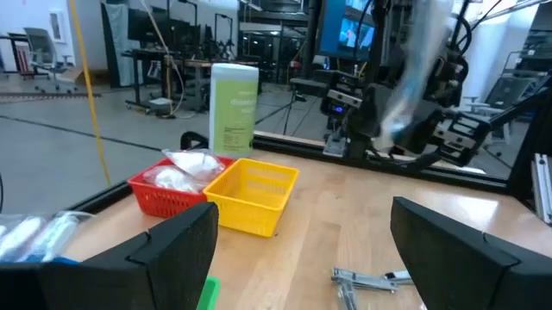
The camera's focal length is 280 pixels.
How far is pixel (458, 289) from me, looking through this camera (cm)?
approx. 7.2 cm
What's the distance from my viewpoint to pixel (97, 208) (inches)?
approx. 16.1 in
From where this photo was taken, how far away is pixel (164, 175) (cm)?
approx. 40.0 cm
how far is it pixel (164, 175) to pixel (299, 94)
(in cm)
approx. 105.1 cm
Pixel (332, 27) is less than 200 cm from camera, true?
yes
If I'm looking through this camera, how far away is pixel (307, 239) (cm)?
approx. 40.0 cm
